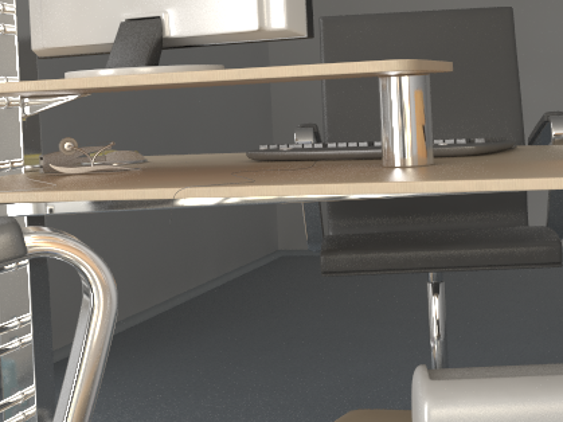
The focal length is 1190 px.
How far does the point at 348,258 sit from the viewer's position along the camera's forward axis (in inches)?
95.0

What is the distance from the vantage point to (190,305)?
198 inches

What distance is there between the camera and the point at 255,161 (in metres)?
2.18

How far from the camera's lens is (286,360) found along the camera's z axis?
153 inches

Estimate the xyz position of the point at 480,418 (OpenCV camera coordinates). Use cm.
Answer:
(28, 29, 168)

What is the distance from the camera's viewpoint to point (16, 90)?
169cm

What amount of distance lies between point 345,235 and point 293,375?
124cm

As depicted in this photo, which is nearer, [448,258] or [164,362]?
[448,258]

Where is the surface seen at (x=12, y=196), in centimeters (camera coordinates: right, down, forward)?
(-38, -2, 171)

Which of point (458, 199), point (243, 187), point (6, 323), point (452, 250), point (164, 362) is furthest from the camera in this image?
point (164, 362)

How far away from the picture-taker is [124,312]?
4.63 metres

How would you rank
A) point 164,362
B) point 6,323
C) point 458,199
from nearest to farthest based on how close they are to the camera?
point 6,323
point 458,199
point 164,362

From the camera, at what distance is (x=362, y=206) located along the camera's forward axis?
9.52ft

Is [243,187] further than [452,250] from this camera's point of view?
No

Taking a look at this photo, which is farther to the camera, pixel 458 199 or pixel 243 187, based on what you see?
pixel 458 199

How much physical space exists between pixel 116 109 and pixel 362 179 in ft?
10.1

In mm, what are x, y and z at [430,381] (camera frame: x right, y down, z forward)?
(212, 240, 1716)

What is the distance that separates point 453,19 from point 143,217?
2.16m

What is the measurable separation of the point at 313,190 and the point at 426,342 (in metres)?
2.57

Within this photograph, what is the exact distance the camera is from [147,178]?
1.87 m

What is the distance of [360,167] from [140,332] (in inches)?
109

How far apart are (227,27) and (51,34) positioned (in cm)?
34

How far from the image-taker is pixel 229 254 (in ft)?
18.8
